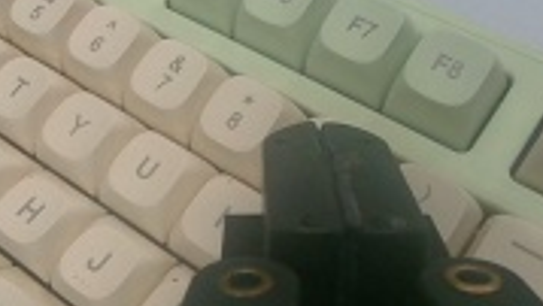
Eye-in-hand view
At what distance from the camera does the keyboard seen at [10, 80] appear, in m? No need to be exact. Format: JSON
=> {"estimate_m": 0.14}
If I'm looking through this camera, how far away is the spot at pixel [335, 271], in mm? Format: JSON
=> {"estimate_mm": 78}
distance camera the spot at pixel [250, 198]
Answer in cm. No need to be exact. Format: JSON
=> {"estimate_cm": 12}
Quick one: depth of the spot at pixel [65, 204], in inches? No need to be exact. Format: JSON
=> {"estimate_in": 5}
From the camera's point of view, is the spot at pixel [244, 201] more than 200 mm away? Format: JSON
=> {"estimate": false}
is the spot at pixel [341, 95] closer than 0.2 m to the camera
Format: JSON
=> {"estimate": true}
